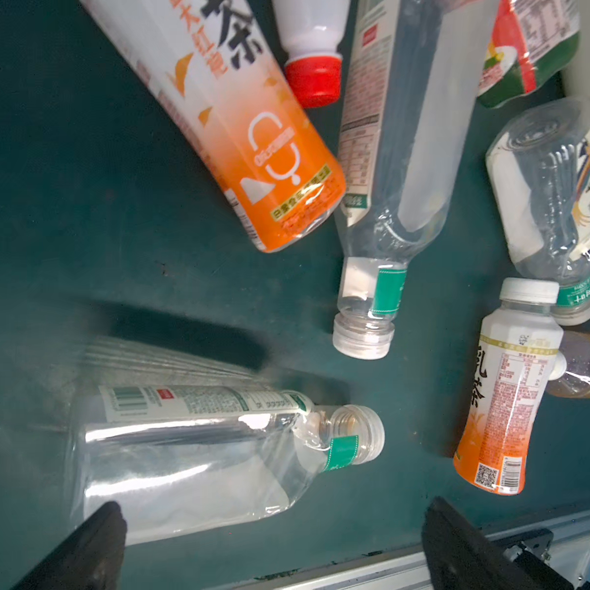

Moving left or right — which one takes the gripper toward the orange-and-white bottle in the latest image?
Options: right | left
left
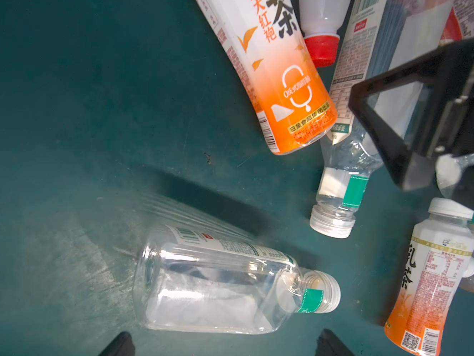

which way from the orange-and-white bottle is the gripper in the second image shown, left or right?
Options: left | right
left
